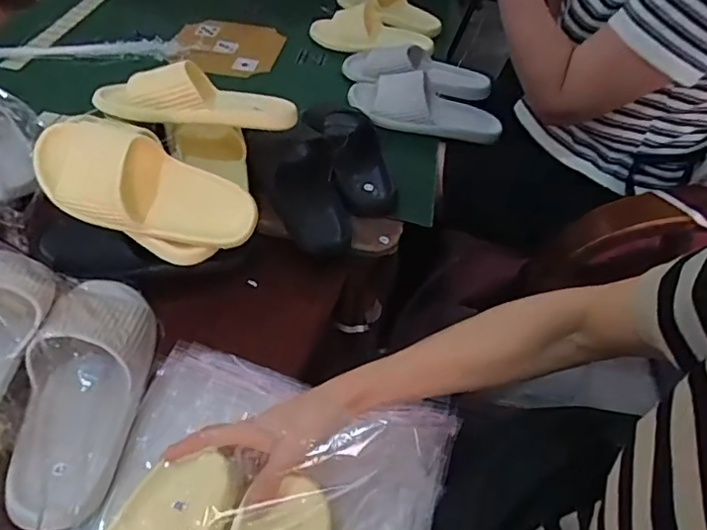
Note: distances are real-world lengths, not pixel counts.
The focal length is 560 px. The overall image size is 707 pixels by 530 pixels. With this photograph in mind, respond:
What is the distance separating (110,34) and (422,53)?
0.726 meters

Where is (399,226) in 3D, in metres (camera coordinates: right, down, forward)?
(0.065, -0.055, 0.793)

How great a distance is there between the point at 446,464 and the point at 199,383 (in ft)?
0.860

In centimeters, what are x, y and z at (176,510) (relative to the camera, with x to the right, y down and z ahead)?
(-15.4, 21.5, 49.4)

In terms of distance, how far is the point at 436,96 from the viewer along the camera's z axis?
101.4 centimetres

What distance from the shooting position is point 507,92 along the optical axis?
102.9cm

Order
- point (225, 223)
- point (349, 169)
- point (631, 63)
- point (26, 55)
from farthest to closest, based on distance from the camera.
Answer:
1. point (26, 55)
2. point (349, 169)
3. point (631, 63)
4. point (225, 223)

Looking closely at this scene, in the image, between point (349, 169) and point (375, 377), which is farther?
point (349, 169)

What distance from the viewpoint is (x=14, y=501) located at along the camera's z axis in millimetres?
477

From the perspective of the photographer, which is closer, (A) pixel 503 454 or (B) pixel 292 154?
(A) pixel 503 454

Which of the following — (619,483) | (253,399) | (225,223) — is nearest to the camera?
(619,483)

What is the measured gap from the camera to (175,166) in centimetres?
62.3

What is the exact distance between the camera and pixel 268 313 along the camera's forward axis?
0.728m

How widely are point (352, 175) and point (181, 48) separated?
21.36 inches

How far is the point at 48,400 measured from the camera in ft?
1.761

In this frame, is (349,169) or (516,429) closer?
(516,429)

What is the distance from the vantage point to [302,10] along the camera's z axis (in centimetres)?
139.4

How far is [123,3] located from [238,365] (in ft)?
3.587

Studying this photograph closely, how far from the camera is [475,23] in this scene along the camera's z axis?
1.786 metres

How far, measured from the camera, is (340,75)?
107.1 cm

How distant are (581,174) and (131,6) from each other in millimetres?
1104

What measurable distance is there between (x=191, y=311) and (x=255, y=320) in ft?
0.263

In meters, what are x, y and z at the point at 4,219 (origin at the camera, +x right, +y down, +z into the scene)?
(-0.431, -0.057, 0.688)
